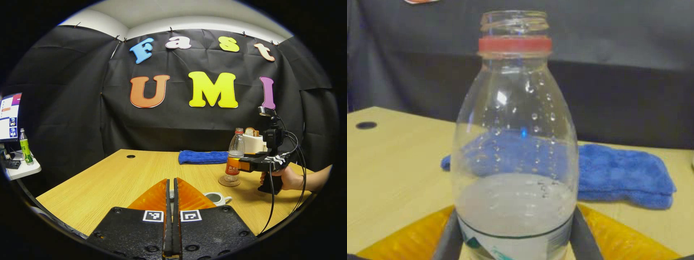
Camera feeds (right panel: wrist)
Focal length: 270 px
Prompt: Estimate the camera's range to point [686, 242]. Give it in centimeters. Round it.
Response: Maybe 24 cm.

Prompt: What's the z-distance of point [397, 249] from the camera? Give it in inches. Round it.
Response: About 4 in.

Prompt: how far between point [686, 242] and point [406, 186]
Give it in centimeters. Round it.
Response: roughly 38 cm

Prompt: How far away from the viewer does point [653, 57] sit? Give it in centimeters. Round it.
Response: About 41 cm.

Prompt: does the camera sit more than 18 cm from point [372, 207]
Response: yep

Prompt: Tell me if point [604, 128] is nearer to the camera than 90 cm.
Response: yep

